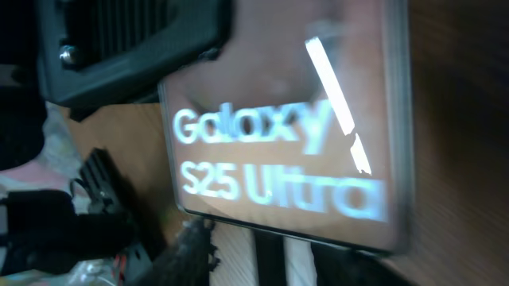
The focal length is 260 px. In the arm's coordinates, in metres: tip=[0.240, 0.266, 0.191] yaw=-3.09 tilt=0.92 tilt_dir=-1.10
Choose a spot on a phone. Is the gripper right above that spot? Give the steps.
Phone: at (289, 112)
Going straight down, the gripper lands at: (251, 236)
Error right in the image ≈ 0.028 m
Error up in the image ≈ 0.028 m
Image right, in the arm's axes = (cos(yaw), sin(yaw)) = (cos(-3.09), sin(-3.09)) = (-0.999, -0.052)
Image up, in the arm's axes = (-sin(yaw), cos(yaw)) = (0.052, -0.999)
Move = error right × image right + error up × image up = 0.028 × (-0.999, -0.052) + 0.028 × (0.052, -0.999) = (-0.027, -0.029) m
Goal = tip + move = (0.240, 0.266) + (-0.027, -0.029) = (0.213, 0.237) m
Length of the move = √((-0.027)² + (-0.029)²) = 0.040 m
Lined up (within 0.02 m)? 0.040 ≥ 0.02, so no
